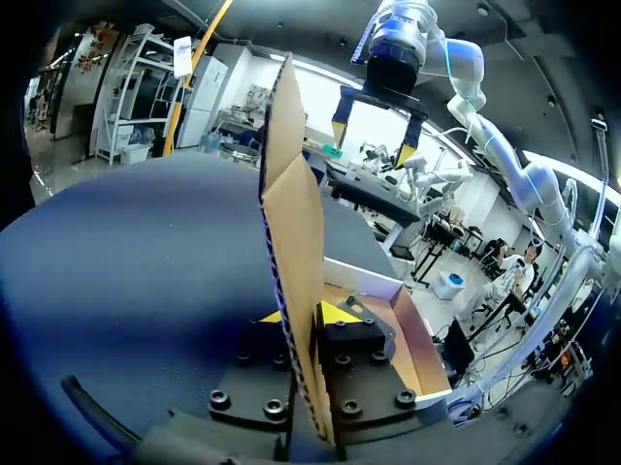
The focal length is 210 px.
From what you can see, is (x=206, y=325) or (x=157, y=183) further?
(x=157, y=183)

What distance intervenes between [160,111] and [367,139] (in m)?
4.323

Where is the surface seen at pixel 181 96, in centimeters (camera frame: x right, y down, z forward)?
(-62.9, -63.6, 68.8)

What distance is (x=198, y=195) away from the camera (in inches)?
14.27

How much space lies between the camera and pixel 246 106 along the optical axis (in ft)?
13.667

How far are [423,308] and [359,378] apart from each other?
7.174ft

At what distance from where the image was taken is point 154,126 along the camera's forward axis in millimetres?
2262

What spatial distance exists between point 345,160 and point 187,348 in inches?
190.16

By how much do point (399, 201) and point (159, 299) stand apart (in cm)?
167.6

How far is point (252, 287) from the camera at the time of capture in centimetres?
22.5

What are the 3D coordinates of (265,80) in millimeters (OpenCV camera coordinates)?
(-1124, -3538, 3917)

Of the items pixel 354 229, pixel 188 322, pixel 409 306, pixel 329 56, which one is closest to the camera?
pixel 188 322

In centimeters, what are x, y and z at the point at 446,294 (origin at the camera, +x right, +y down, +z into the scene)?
(163.5, 80.8, 200.8)

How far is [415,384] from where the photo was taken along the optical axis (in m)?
0.161

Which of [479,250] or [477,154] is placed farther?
[479,250]

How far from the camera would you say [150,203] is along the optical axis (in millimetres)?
266

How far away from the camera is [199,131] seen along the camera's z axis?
3521 millimetres

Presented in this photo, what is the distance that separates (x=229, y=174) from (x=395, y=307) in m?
0.523

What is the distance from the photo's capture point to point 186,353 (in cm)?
12.1

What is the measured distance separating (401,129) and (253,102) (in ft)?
11.890

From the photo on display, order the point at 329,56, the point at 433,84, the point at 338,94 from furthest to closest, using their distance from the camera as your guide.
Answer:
the point at 338,94
the point at 329,56
the point at 433,84

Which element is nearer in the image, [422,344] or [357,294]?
[422,344]

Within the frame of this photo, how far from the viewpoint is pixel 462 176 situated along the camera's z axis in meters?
1.143
